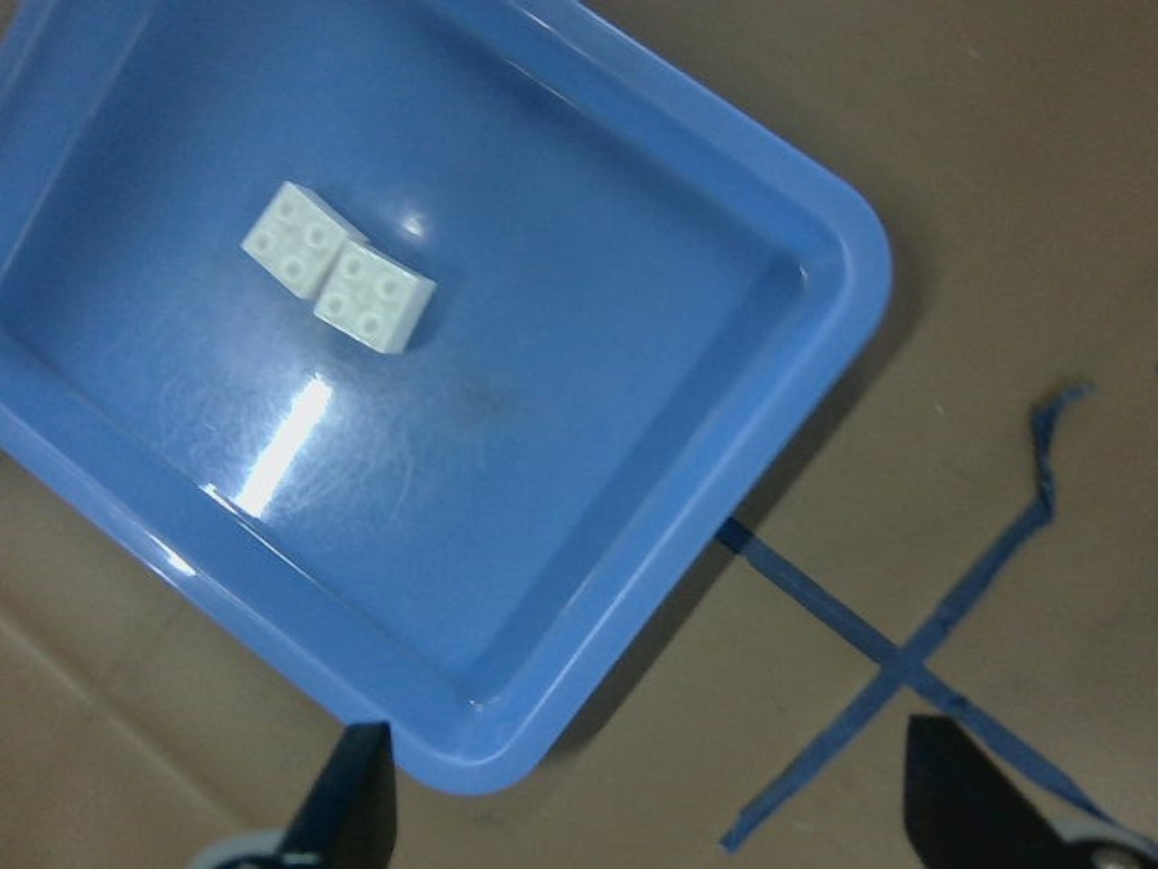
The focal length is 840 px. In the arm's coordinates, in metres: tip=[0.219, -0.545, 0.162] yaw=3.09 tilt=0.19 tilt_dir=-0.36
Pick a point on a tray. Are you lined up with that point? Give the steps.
Tray: at (440, 529)
Where the gripper would land: (695, 571)
Error right in the picture ~ -0.102 m
Error up in the picture ~ 0.015 m
Picture right, in the arm's axes = (cos(yaw), sin(yaw)) = (cos(3.09), sin(3.09)) = (-0.999, 0.052)
Picture up, in the arm's axes = (-sin(yaw), cos(yaw)) = (-0.052, -0.999)
Move = error right * picture right + error up * picture up = -0.102 * (-0.999, 0.052) + 0.015 * (-0.052, -0.999) = (0.101, -0.020) m
Goal = tip + move = (0.219, -0.545) + (0.101, -0.020) = (0.320, -0.565) m
Length of the move = sqrt(0.101**2 + (-0.020)**2) = 0.103 m
Lined up (within 0.02 m)? 0.103 >= 0.02, so no
